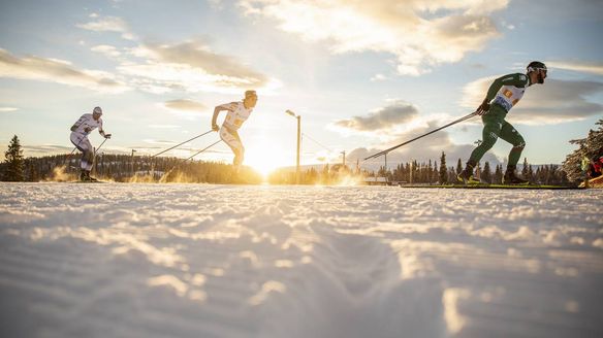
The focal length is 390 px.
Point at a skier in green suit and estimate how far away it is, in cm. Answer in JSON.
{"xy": [498, 123], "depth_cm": 448.4}
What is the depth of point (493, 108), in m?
4.492
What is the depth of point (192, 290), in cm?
142.0
